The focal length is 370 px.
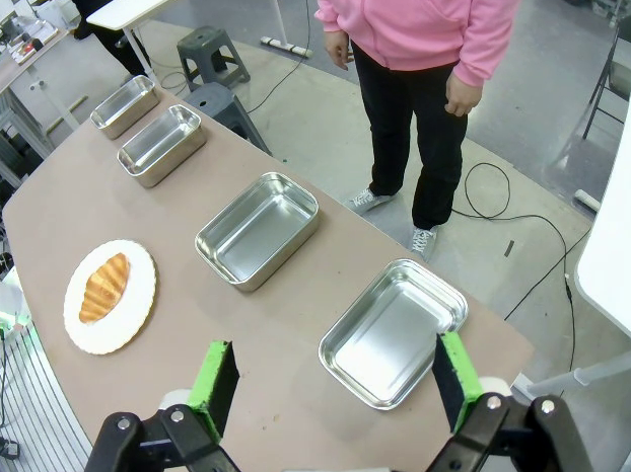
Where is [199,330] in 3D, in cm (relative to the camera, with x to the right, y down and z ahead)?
(-18.3, 14.9, 54.6)

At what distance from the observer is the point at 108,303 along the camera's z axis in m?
0.568

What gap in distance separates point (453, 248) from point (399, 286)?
1093mm

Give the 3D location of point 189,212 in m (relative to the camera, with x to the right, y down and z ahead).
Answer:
(-0.239, -0.046, 0.665)

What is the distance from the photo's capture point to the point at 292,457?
43.3 cm

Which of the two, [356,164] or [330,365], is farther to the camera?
[356,164]

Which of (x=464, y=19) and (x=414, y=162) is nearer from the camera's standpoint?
(x=464, y=19)

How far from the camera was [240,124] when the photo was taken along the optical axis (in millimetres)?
1634

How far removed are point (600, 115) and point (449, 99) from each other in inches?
71.12

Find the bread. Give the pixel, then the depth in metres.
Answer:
[102, 288], 0.568 metres

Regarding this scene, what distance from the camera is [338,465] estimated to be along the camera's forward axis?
41.8cm

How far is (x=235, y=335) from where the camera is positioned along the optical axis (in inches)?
20.96

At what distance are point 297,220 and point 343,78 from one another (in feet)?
6.201

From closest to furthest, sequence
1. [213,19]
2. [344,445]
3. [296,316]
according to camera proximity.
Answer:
[344,445], [296,316], [213,19]

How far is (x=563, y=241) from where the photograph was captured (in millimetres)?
1415

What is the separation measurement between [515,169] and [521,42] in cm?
135.8

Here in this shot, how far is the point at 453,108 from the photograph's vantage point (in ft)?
2.695

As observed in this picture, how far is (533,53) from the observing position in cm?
209.7
